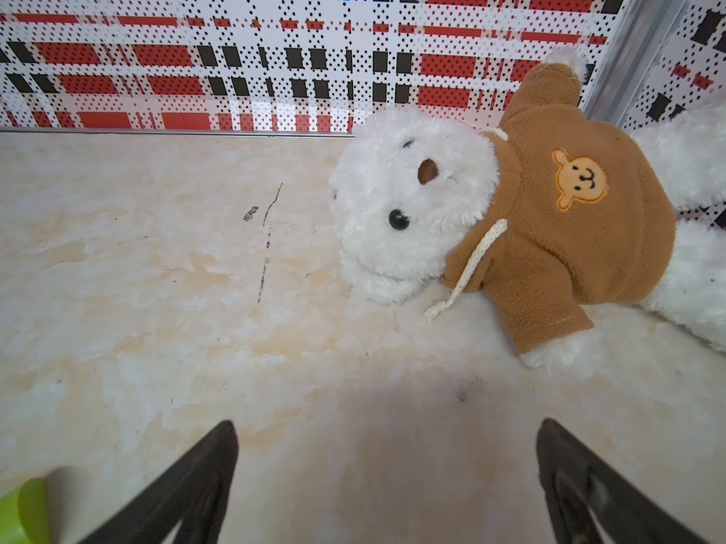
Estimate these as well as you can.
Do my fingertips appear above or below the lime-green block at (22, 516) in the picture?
Above.
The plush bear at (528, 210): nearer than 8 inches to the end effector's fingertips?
Yes.
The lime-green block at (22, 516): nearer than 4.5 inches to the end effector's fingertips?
No.
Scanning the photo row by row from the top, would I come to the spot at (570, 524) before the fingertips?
No.
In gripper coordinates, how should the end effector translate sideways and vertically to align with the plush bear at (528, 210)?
Right by 3.5 inches, up by 1.3 inches.
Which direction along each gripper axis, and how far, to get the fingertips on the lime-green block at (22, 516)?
Left by 6.0 inches, down by 2.3 inches, forward by 0.3 inches.
